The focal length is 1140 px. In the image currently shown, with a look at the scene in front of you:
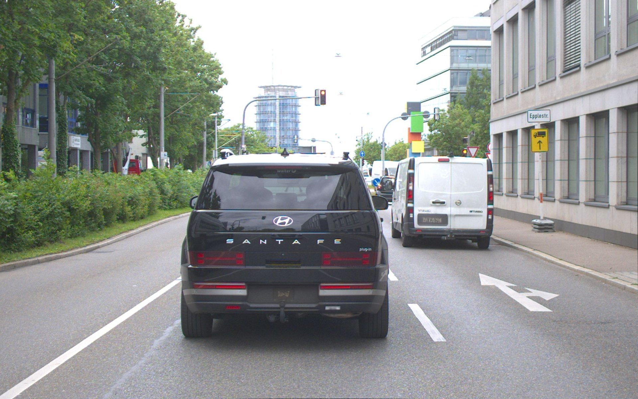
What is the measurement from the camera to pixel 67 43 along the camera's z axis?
42.9 metres

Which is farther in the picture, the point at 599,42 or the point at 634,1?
the point at 599,42

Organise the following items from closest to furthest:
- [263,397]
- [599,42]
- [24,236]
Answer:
1. [263,397]
2. [24,236]
3. [599,42]

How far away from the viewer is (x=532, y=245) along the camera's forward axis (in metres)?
24.3

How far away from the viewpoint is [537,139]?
33.9m

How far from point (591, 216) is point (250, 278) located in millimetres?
18354

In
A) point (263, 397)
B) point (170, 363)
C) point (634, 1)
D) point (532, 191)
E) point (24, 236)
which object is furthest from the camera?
point (532, 191)

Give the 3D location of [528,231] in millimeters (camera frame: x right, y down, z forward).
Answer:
(5447, 922, 29326)

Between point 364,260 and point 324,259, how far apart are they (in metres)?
0.33

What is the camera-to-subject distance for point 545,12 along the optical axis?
31.6 m

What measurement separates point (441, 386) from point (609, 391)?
4.06ft

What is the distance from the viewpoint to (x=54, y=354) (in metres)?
9.88

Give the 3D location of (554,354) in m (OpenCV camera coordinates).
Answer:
(2.09, 1.38, 10.01)

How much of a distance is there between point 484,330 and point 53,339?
4231 millimetres

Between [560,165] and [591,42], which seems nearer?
[591,42]

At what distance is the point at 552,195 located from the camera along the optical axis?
31.2 m

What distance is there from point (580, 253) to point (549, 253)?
1.99 feet

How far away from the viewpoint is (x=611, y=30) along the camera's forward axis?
25.9 metres

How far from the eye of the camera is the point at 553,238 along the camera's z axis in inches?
1039

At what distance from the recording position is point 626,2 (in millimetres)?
23290

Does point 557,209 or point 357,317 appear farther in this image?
point 557,209

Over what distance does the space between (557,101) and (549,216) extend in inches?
128

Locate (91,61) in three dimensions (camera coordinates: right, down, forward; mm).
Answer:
(-10288, -6108, 52066)
